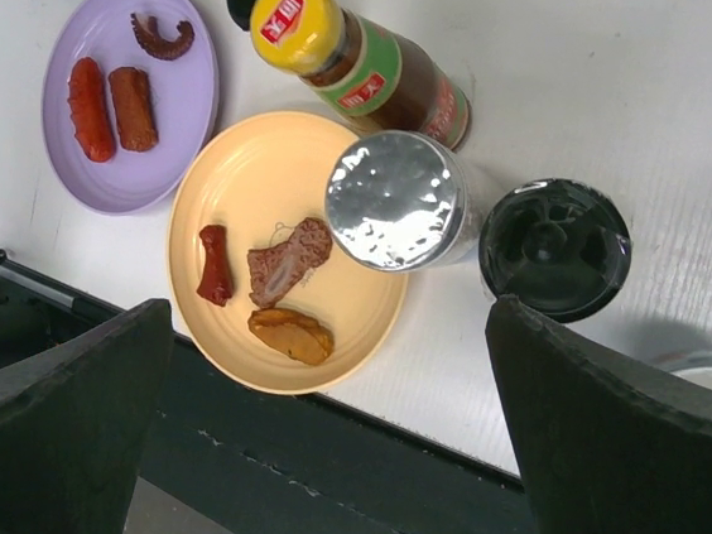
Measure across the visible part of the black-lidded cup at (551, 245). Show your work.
Actual span: about 6.0 cm
Edges: (485, 219), (627, 275)
Span in pixels = sqrt((627 - 485)^2 + (275 - 219)^2) = 153 px
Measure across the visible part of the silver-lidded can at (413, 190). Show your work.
Actual span: about 5.5 cm
Edges: (375, 268), (438, 143)
Span in pixels = sqrt((438 - 375)^2 + (268 - 143)^2) = 140 px
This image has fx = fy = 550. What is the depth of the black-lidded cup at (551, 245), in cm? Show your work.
Distance = focal length * actual span / span in pixels = 550 * 6.0 / 153 = 21.6 cm
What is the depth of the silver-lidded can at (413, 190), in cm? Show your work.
Distance = focal length * actual span / span in pixels = 550 * 5.5 / 140 = 21.6 cm
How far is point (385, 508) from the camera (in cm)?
38.0
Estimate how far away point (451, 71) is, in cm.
35.8
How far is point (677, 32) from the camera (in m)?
0.302
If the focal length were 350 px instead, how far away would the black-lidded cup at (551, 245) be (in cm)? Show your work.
Distance = focal length * actual span / span in pixels = 350 * 6.0 / 153 = 13.7 cm
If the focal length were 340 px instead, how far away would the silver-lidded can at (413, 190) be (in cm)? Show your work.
Distance = focal length * actual span / span in pixels = 340 * 5.5 / 140 = 13.4 cm
